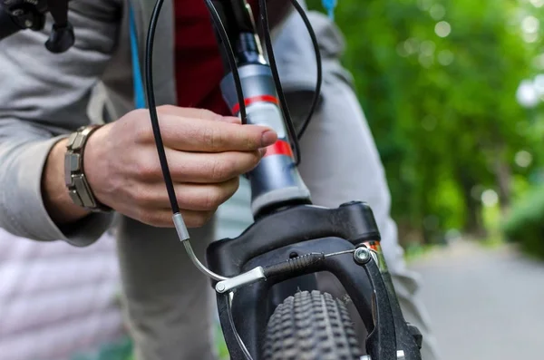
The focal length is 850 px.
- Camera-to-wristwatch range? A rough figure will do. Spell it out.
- Six hundred seventy-five millimetres.
